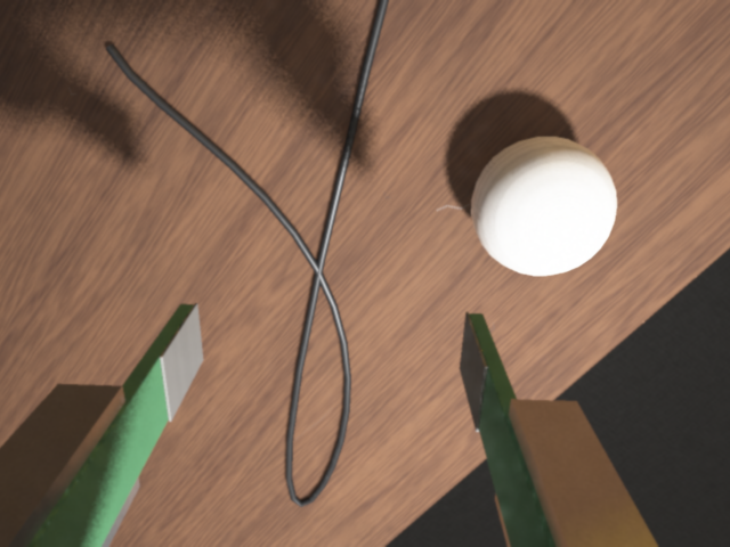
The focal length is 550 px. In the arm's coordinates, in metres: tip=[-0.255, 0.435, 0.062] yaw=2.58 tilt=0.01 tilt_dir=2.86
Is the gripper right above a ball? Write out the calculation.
Ball: at (543, 205)
Where the gripper would land: (343, 231)
Error right in the image ≈ 0.078 m
Error up in the image ≈ 0.032 m
Image right, in the arm's axes = (cos(yaw), sin(yaw)) = (cos(2.58), sin(2.58)) = (-0.846, 0.533)
Image up, in the arm's axes = (-sin(yaw), cos(yaw)) = (-0.533, -0.846)
Move = error right * image right + error up * image up = 0.078 * (-0.846, 0.533) + 0.032 * (-0.533, -0.846) = (-0.083, 0.015) m
New position = tip + move = (-0.255, 0.435) + (-0.083, 0.015) = (-0.338, 0.450) m
Distance to move = sqrt((-0.083)^2 + 0.015^2) = 0.084 m
Lined up (within 0.02 m)? 0.084 >= 0.02, so no
